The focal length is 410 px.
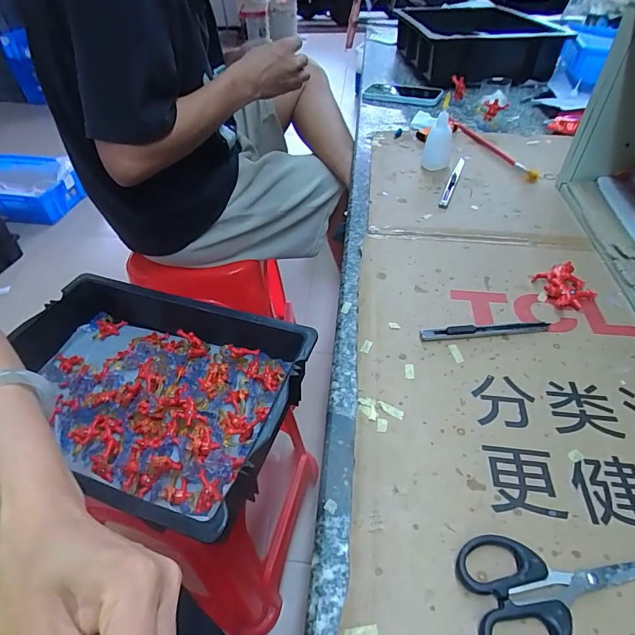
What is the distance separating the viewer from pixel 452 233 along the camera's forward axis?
0.509m

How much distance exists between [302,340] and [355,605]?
38.5 centimetres

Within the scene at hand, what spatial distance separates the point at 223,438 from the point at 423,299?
33.6 cm

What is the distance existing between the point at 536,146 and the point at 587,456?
1.964ft

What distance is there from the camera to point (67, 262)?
2.115 metres

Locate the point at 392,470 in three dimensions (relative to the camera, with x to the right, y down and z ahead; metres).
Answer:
(0.055, 0.111, 0.298)

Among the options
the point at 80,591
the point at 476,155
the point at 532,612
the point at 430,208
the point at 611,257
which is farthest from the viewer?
the point at 476,155

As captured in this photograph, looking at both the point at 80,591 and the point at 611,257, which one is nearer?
the point at 80,591

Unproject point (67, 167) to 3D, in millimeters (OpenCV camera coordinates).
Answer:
(-1361, -817, 2229)

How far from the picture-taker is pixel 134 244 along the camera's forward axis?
850 millimetres

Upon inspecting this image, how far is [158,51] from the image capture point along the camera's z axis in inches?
22.54

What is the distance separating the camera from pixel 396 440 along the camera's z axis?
317mm

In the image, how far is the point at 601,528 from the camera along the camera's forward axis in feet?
0.887

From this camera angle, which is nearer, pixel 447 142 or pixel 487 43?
pixel 447 142

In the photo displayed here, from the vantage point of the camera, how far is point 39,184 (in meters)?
2.365

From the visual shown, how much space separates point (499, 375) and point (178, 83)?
594 millimetres

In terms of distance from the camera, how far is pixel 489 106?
0.763 m

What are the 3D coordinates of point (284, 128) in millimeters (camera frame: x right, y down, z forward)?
(-85, -485, 1052)

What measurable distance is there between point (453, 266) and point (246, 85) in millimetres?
473

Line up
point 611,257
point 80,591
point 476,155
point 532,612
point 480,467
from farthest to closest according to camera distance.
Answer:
point 476,155 > point 611,257 > point 480,467 > point 532,612 > point 80,591

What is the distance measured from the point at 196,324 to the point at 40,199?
190.2cm

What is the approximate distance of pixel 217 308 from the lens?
649mm

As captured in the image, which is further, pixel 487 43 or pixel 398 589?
pixel 487 43
